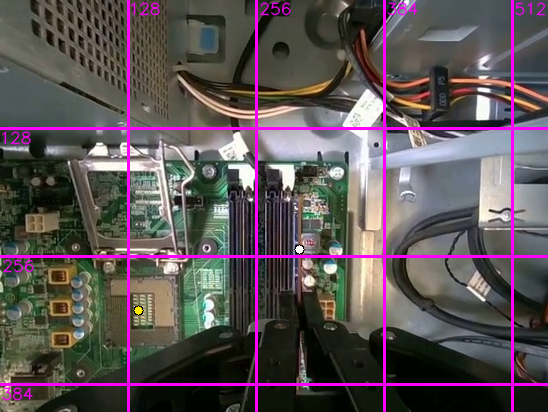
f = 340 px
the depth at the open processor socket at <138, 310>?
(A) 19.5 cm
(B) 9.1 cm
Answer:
(A)
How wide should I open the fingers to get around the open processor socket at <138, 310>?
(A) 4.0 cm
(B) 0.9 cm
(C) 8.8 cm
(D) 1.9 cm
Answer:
(A)
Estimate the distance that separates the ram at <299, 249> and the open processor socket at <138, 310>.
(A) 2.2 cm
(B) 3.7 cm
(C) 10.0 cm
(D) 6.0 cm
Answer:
(C)
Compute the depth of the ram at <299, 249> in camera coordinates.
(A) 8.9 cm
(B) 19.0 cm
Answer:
(B)
